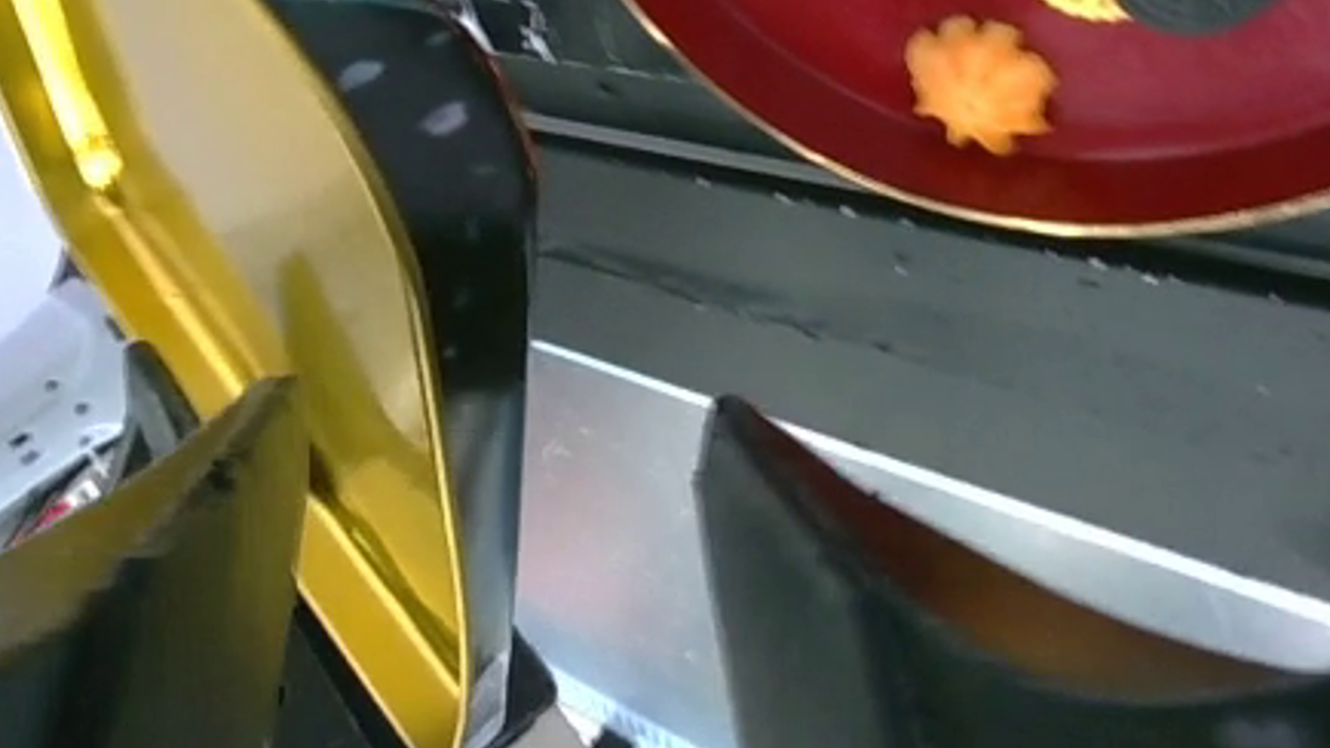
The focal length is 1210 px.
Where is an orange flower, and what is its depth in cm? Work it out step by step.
Pixel: (979, 81)
Edge pixels: (911, 72), (1047, 97)
Size in pixels = sqrt((1047 - 911)^2 + (97 - 72)^2) = 138 px
Physical size ≈ 4.0 cm
Depth = focal length * physical size / size in pixels = 1210 * 4.0 / 138 = 35.1 cm
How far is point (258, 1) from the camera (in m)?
0.093
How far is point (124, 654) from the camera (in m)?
0.085
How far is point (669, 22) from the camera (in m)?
0.397
